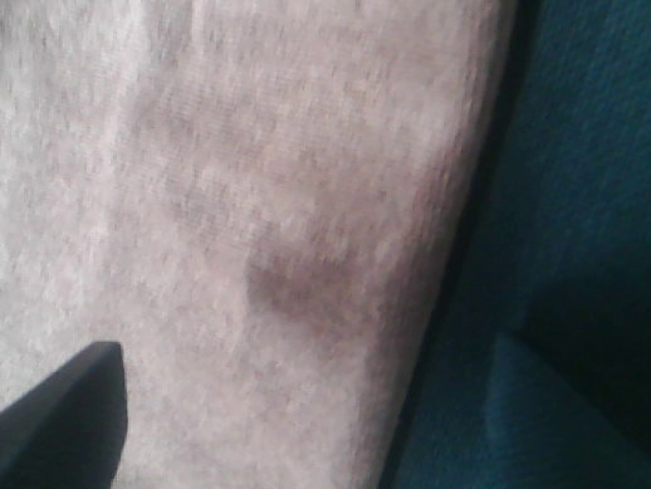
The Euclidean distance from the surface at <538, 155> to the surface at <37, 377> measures one hundred fifty-one millimetres.
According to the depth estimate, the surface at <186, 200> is one hundred fifty-one millimetres from the camera.
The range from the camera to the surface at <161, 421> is one hundred sixty-five millimetres.
